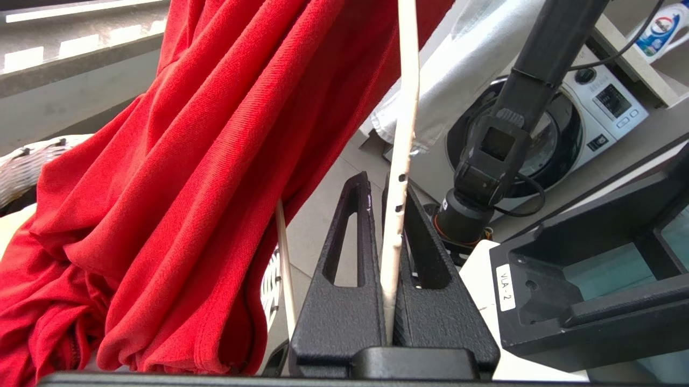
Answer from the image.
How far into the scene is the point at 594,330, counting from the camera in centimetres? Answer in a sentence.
The picture puts the point at 594,330 at a depth of 19.4 cm.
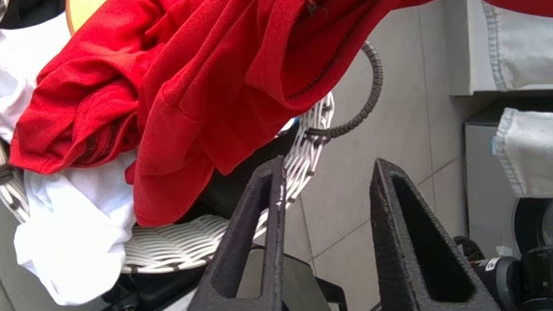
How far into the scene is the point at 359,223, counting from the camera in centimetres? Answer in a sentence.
The picture puts the point at 359,223 at a depth of 120.8 cm.
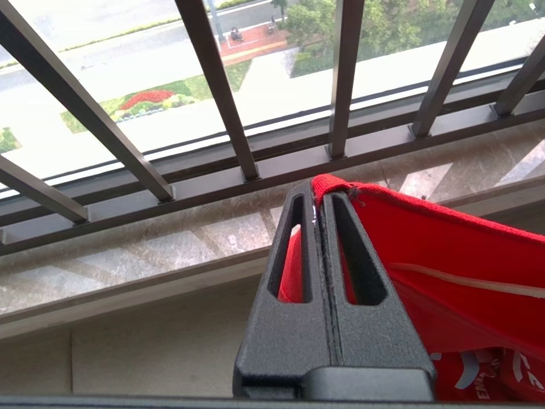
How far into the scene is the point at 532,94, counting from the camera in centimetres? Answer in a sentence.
The picture puts the point at 532,94 at a depth of 55.4 cm.
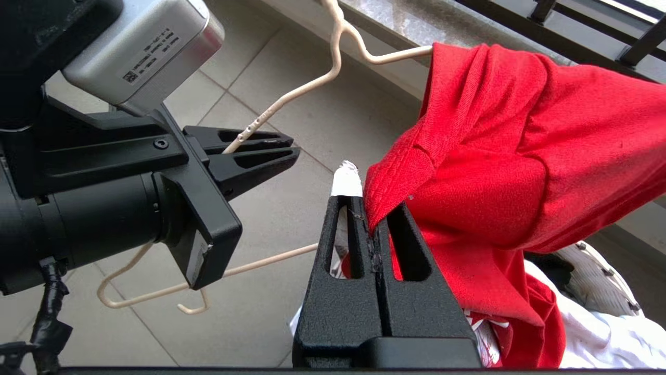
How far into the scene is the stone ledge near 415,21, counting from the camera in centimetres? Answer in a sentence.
The picture puts the stone ledge near 415,21 at a depth of 59.1 cm.
